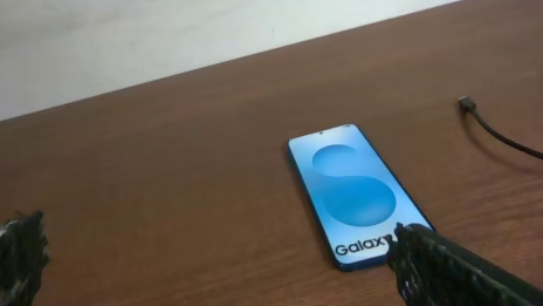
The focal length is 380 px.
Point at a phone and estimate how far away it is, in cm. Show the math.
Location: (361, 201)
Edge pixels: (313, 210), (396, 177)
Apparent span = √((396 − 313)² + (210 − 177)²) = 89 px
Actual span ≈ 7.7 cm
Distance = focal length × actual span / apparent span = 380 × 7.7 / 89 = 32.9 cm
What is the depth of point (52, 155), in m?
0.501
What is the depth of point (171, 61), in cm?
62.5
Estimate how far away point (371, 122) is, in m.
0.408
